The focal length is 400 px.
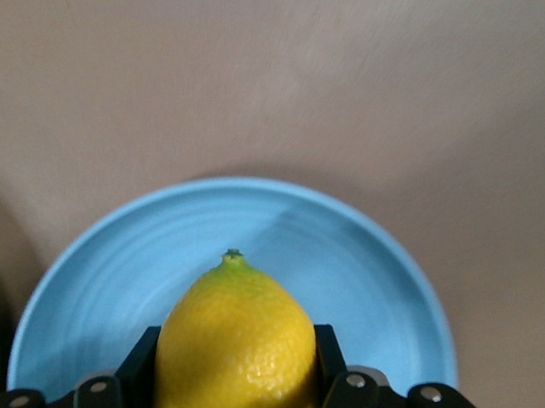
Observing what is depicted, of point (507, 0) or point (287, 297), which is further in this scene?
point (507, 0)

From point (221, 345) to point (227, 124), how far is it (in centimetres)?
10.6

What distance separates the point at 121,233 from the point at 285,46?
0.371 ft

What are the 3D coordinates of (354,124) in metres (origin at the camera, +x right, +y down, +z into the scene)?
(0.040, -0.039, 0.193)

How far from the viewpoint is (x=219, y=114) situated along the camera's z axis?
0.619 feet

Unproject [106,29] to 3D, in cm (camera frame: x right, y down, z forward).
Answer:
(-7.7, -8.1, 18.1)

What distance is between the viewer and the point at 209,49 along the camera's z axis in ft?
0.61

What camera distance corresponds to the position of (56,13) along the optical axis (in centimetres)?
17.9

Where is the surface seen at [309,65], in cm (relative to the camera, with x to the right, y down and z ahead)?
(1.7, -6.6, 18.8)

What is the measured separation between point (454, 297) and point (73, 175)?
0.651 ft

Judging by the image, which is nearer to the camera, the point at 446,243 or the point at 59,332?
the point at 59,332

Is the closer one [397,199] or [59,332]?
[59,332]

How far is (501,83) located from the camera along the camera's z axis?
0.19m

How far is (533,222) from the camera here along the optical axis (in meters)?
0.20

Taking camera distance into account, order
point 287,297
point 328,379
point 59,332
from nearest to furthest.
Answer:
point 328,379, point 287,297, point 59,332

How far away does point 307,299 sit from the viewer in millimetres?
185

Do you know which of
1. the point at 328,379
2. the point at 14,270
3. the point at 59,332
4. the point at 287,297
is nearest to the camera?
the point at 328,379

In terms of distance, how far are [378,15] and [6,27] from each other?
0.17 meters

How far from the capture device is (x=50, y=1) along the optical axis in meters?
0.18

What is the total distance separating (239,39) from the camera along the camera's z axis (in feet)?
0.61

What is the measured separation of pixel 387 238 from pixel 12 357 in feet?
0.54

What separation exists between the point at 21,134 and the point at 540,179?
0.26m

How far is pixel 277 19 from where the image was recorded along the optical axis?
7.28 inches
